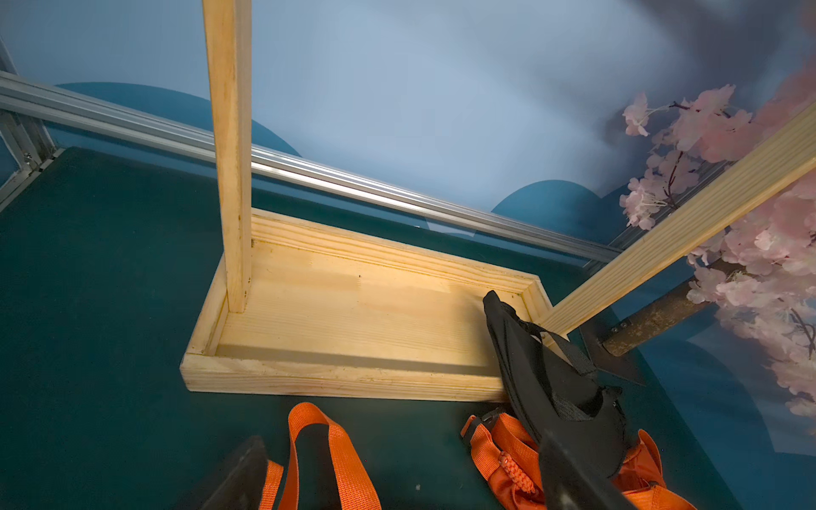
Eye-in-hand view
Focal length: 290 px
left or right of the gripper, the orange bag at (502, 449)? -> right
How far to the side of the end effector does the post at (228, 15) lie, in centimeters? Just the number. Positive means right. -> -9.3
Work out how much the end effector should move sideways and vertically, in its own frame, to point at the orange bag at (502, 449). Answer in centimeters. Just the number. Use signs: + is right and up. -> 12.5, -25.8
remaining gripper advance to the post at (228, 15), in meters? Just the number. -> 0.131
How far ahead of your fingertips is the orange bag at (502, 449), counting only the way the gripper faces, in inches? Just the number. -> 6.5
